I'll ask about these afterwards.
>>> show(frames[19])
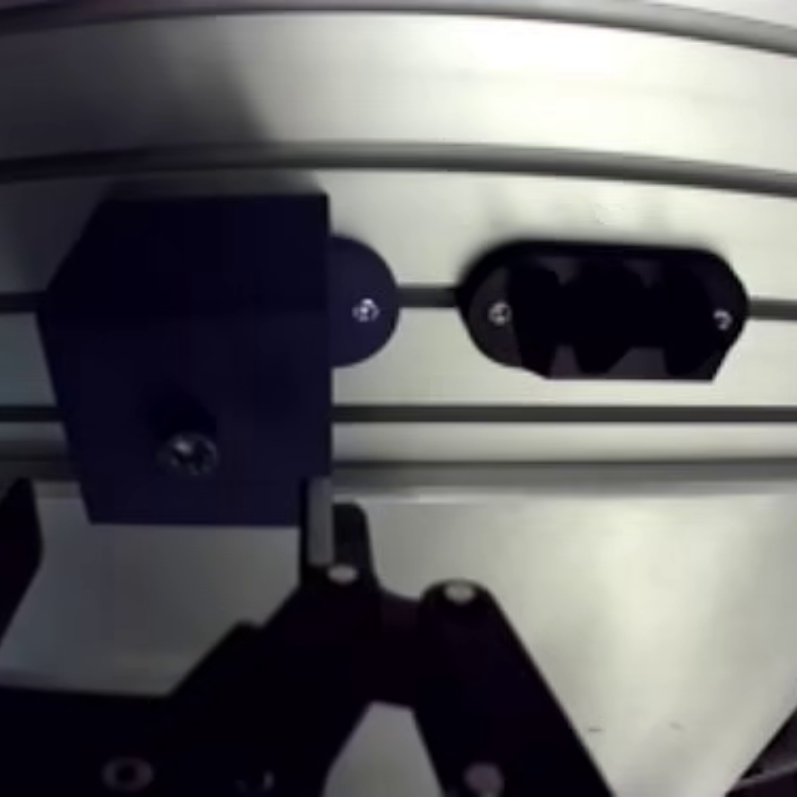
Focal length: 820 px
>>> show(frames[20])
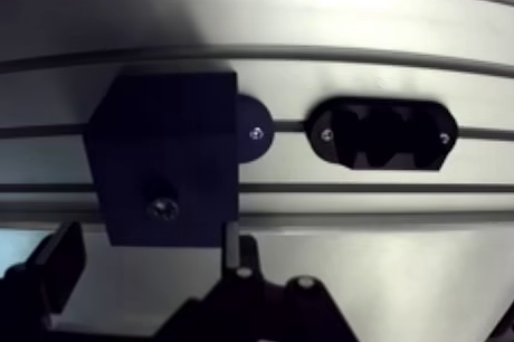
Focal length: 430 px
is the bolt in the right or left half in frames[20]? left
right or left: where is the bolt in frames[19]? left
